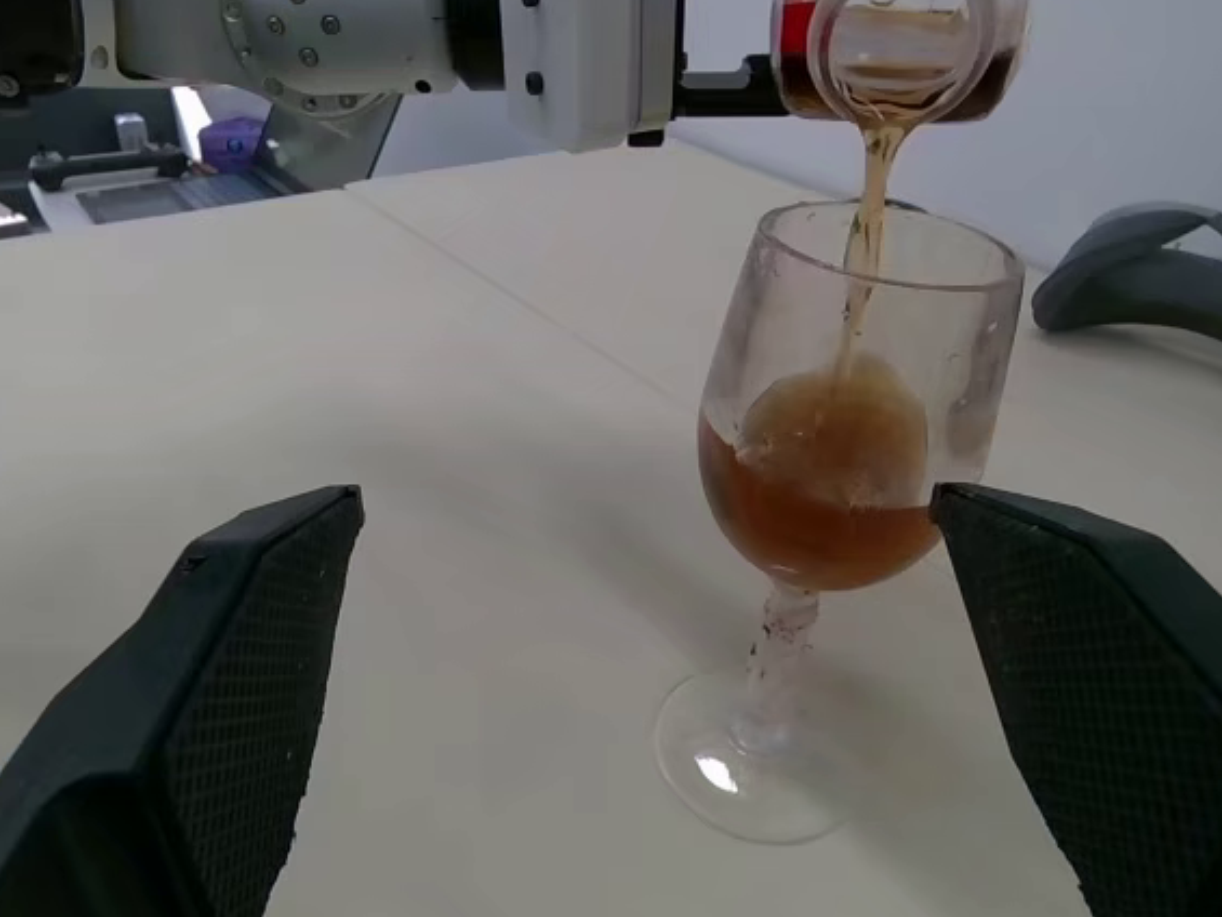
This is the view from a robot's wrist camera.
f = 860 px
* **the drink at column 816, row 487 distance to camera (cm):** 18.9
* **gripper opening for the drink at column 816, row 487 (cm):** 5.2
